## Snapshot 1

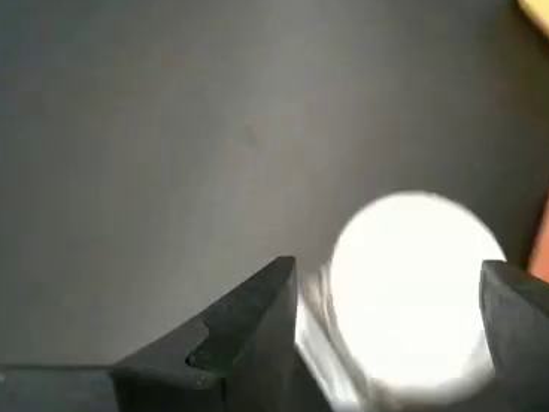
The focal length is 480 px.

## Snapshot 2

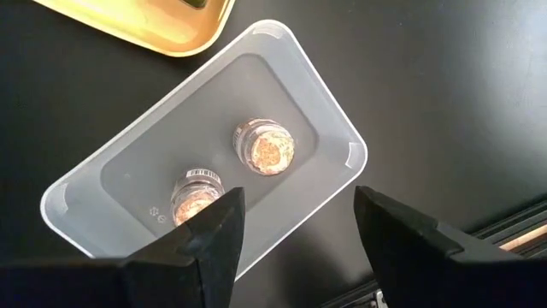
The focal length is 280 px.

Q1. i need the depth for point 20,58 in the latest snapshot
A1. 204 millimeters

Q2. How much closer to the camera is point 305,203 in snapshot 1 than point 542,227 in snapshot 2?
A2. 125 millimeters

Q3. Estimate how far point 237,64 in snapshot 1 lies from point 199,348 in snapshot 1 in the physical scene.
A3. 216 millimeters

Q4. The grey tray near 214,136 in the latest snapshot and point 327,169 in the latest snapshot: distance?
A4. 104 millimeters

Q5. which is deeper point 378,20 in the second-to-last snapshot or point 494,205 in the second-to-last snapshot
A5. point 378,20 in the second-to-last snapshot

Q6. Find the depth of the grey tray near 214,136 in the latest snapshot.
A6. 243 millimeters

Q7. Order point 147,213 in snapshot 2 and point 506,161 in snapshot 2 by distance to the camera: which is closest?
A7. point 147,213 in snapshot 2

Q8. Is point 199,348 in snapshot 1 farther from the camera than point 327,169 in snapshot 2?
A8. no

